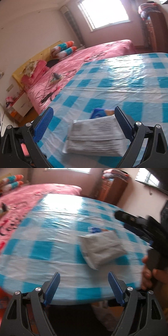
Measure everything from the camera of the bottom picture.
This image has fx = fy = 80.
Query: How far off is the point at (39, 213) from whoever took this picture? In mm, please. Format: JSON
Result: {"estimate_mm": 261}
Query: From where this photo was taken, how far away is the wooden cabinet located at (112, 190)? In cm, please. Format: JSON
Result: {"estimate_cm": 112.7}
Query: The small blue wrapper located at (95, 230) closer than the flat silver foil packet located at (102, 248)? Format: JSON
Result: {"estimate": false}
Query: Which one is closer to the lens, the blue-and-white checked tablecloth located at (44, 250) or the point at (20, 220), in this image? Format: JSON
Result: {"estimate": "blue-and-white checked tablecloth located at (44, 250)"}
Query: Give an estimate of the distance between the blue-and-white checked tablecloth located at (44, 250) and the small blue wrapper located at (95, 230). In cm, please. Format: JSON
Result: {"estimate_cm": 16.6}
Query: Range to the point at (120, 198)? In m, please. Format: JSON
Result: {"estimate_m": 1.244}
